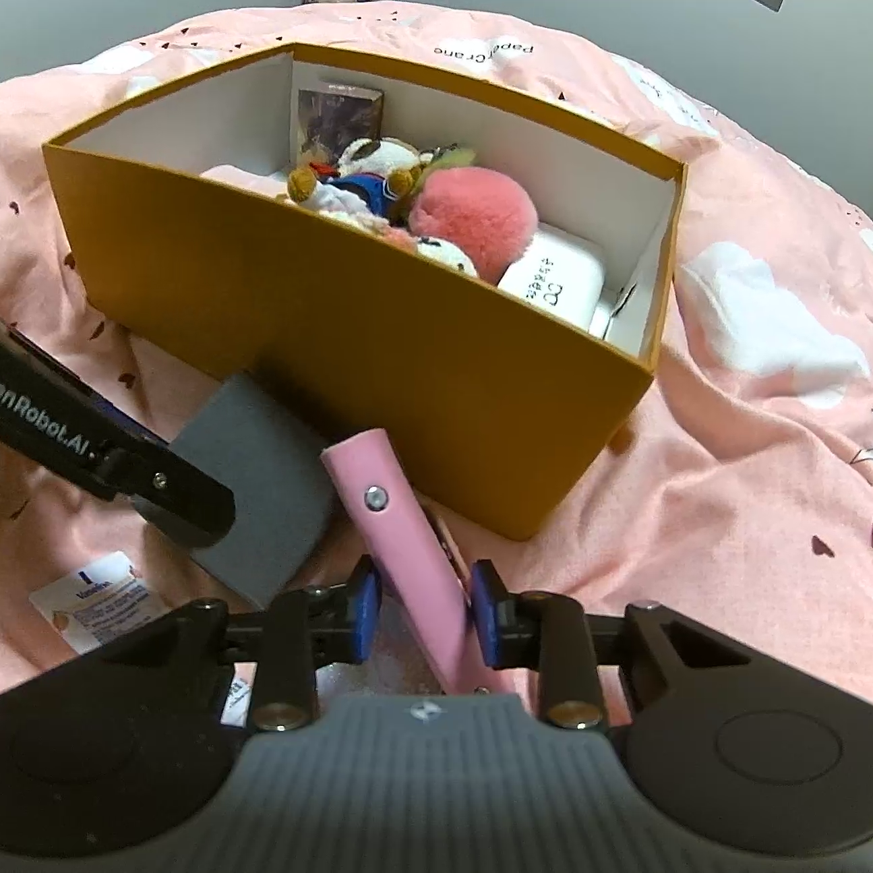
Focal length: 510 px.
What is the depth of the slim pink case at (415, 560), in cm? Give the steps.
Actual span ≈ 1.6 cm
Edges: (386, 576), (442, 547)
Apparent span = sqrt((442 - 386)^2 + (576 - 547)^2) = 63 px
Depth = focal length * actual span / apparent span = 510 * 1.6 / 63 = 13.0 cm
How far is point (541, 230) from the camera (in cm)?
30.9
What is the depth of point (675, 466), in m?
0.211
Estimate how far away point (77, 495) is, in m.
0.207
